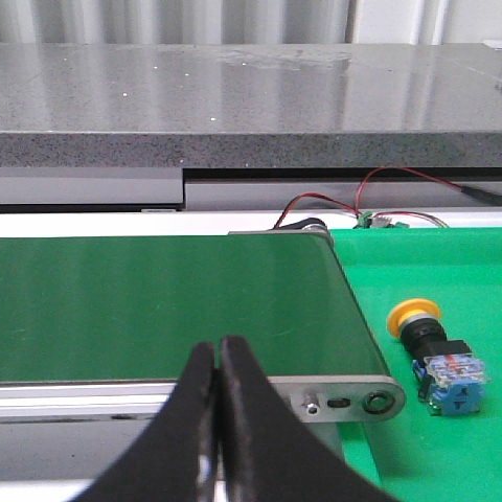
(1) How far forward until the jaws are level with the button at (436,355)?
(1) 185 mm
(2) 392 mm
Solution: (1) 185 mm
(2) For alignment with the button at (436,355), would you move the gripper left or right?
(1) right
(2) left
Solution: (1) right
(3) Are you pointing at the green conveyor belt at (114,303) closely enough that the miss is under 47 mm?
(1) No
(2) Yes
Solution: (1) No
(4) What's the lateral misalignment of the green tray at (500,283) relative to the jaws?
(1) left 244 mm
(2) right 244 mm
Solution: (2) right 244 mm
(5) From the tips of the fingers, how far forward along the approach axis is the green conveyor belt at (114,303)?
(1) 183 mm
(2) 84 mm
Solution: (1) 183 mm
(6) Moving forward 470 mm along where it's aimed, does the hand stay short of the green tray at (500,283)?
(1) No
(2) Yes
Solution: (1) No
